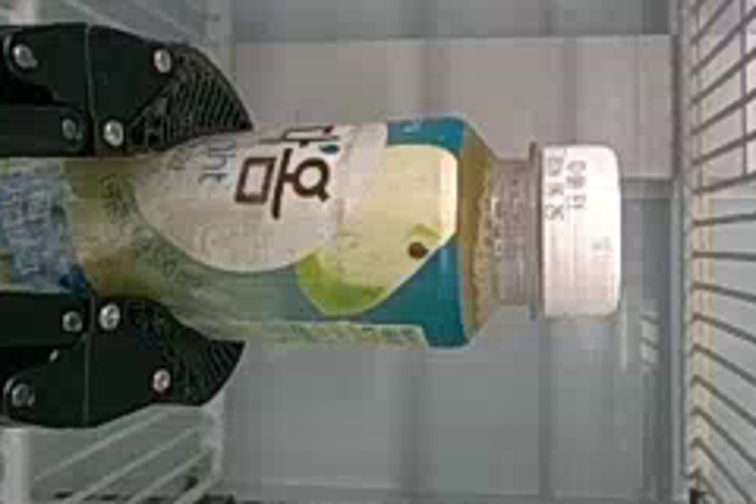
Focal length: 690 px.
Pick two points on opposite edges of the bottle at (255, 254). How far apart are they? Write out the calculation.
Physical span ~ 4.6 cm
Edge pixels: (255, 137), (255, 338)
Span in the image = 338 - 137 = 201 px
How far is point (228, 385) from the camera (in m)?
0.43
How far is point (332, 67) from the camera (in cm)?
41.2
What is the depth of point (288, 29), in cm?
42.9
